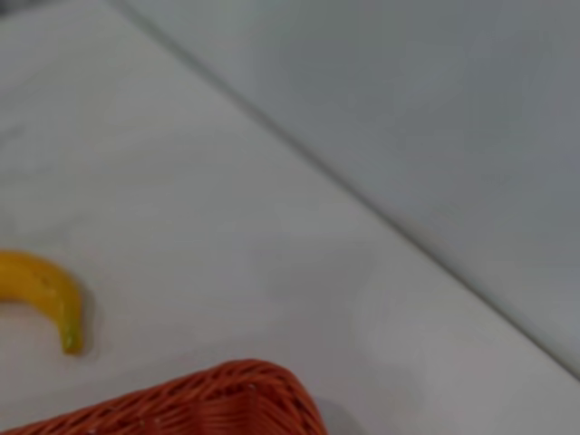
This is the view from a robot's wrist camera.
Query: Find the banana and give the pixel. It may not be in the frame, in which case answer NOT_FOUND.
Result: column 45, row 294
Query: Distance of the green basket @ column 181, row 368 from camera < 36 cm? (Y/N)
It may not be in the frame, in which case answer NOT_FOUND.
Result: NOT_FOUND
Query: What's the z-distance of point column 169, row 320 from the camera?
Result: 40 cm
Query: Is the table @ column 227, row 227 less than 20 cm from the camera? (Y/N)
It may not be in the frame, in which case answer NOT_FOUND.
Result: N
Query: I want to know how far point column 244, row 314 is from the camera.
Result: 40 cm
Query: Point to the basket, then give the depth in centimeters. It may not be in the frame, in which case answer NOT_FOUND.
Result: column 236, row 402, 31 cm
